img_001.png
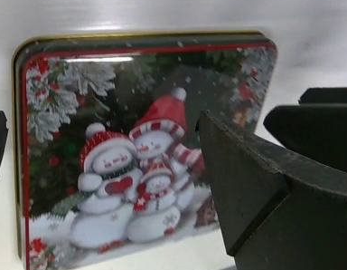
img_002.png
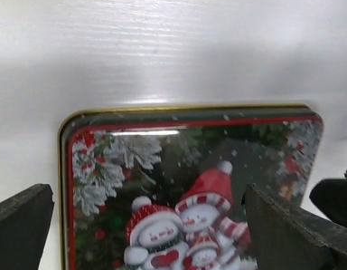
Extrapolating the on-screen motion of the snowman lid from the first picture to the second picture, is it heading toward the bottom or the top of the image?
the bottom
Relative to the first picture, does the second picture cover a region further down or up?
up
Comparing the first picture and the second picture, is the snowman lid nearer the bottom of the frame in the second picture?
yes
